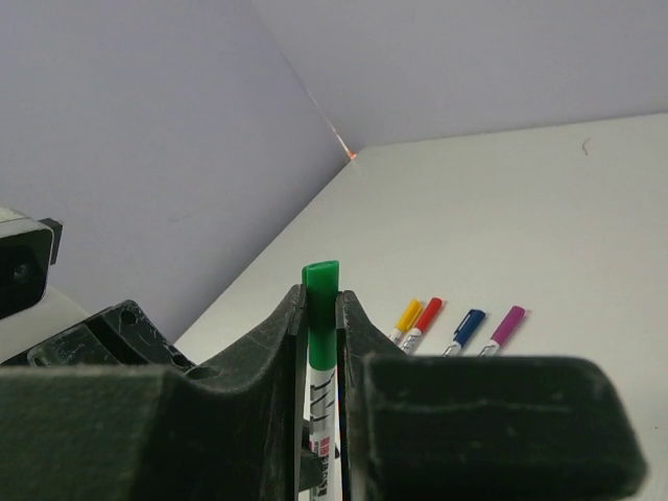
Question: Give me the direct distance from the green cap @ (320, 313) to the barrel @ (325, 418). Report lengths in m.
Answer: ~0.045 metres

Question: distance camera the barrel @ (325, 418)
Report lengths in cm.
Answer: ~15.8 centimetres

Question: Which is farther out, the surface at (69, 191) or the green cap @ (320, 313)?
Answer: The surface at (69, 191)

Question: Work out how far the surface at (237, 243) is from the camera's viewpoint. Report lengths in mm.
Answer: ~809 millimetres

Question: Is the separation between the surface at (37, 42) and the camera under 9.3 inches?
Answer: No

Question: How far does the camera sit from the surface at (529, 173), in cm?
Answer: ~52.9 centimetres

